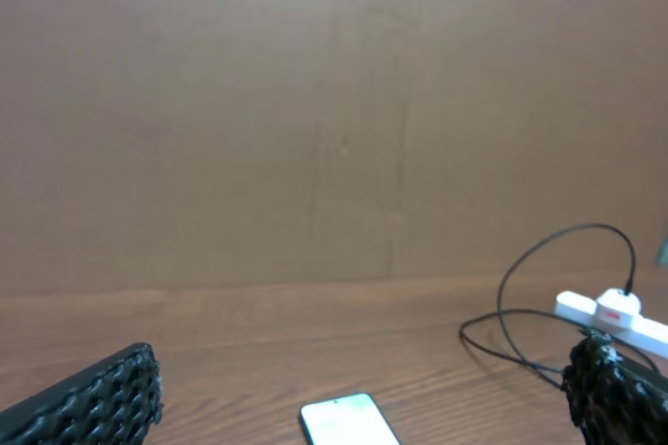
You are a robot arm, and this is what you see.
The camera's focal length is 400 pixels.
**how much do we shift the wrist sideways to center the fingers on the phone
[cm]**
Left: 0.9 centimeters.

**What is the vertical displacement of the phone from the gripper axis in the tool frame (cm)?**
Down: 25.9 centimeters.

